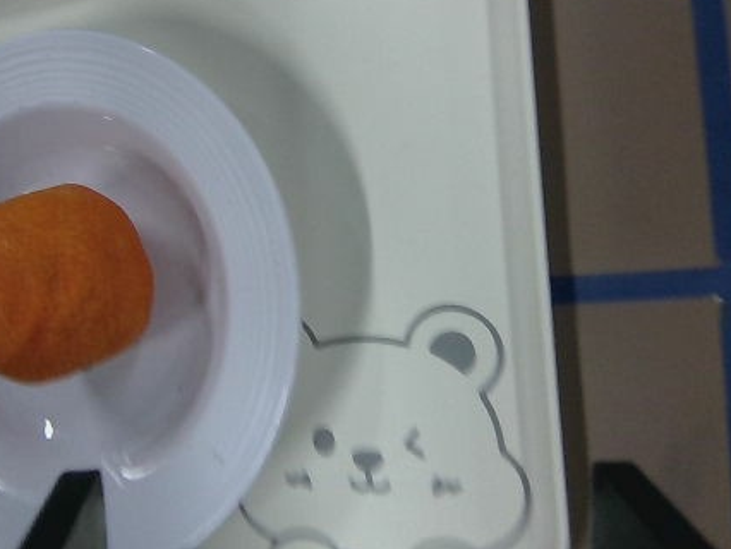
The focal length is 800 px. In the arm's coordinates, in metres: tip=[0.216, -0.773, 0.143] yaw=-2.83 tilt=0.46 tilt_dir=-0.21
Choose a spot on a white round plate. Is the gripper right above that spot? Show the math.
White round plate: pixel (174, 417)
Where the gripper would land: (471, 390)
Gap right in the picture ≈ -0.121 m
Gap up in the picture ≈ -0.014 m
Picture right, in the arm's axes = (cos(yaw), sin(yaw)) = (cos(-2.83), sin(-2.83)) = (-0.952, -0.307)
Picture up, in the arm's axes = (-sin(yaw), cos(yaw)) = (0.307, -0.952)
Move = gap right × picture right + gap up × picture up = -0.121 × (-0.952, -0.307) + (-0.014) × (0.307, -0.952) = (0.111, 0.050) m
Target = tip + move = (0.216, -0.773) + (0.111, 0.050) = (0.327, -0.723) m
Length of the move = √(0.111² + 0.050²) = 0.122 m
Lined up (within 0.02 m)? 0.122 ≥ 0.02, so no
